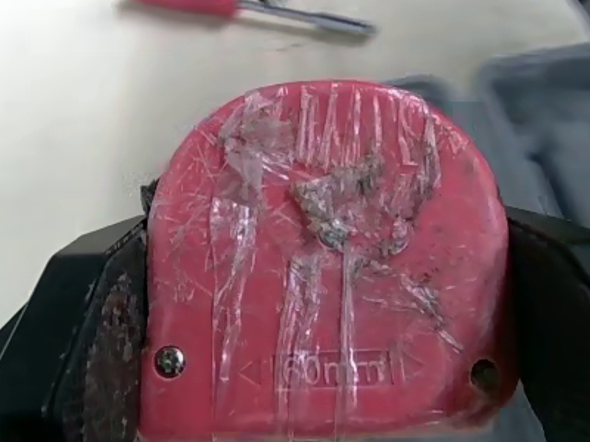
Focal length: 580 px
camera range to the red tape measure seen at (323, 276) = 87 mm
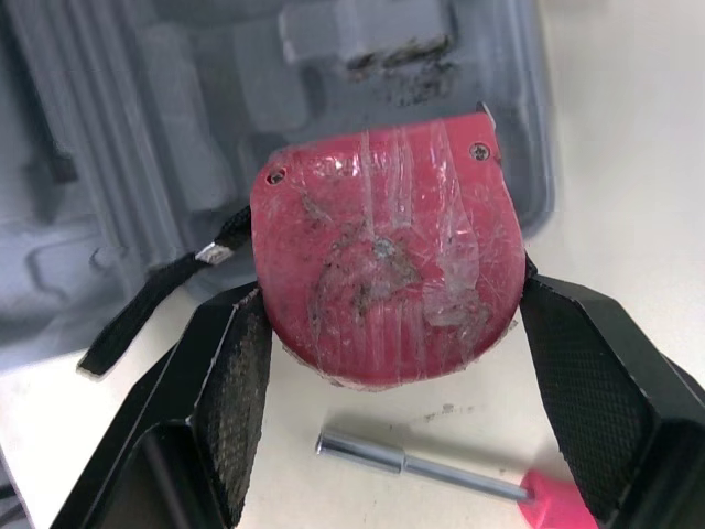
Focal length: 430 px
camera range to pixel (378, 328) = 82 mm
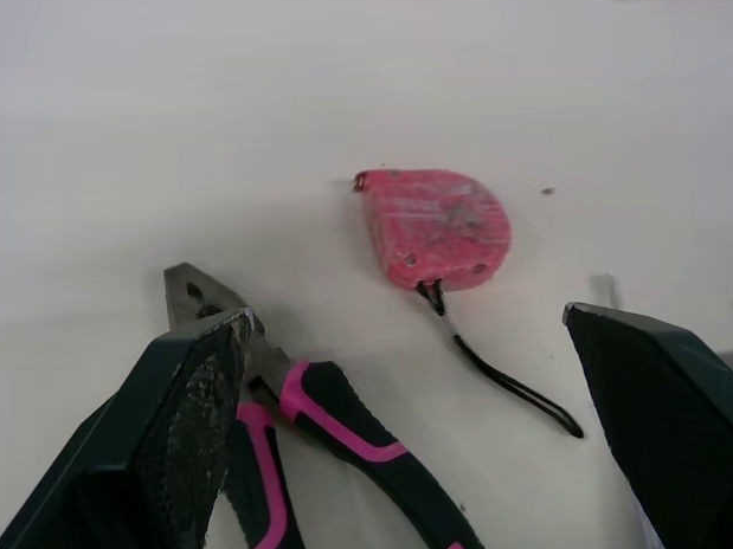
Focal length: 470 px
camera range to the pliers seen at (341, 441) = 135 mm
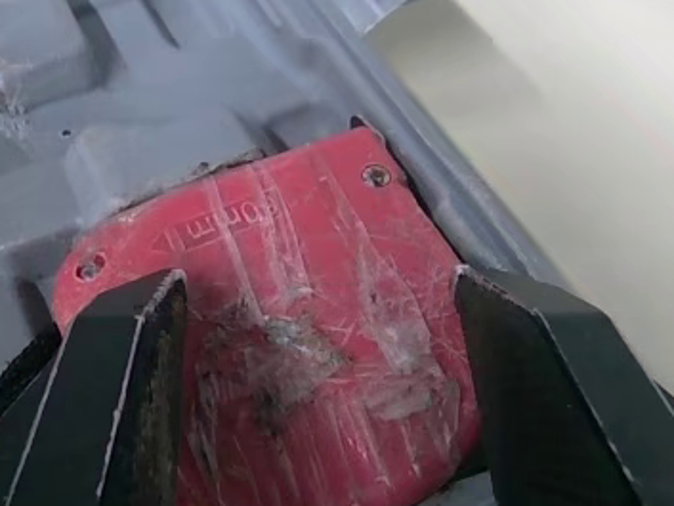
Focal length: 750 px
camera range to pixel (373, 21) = 132 mm
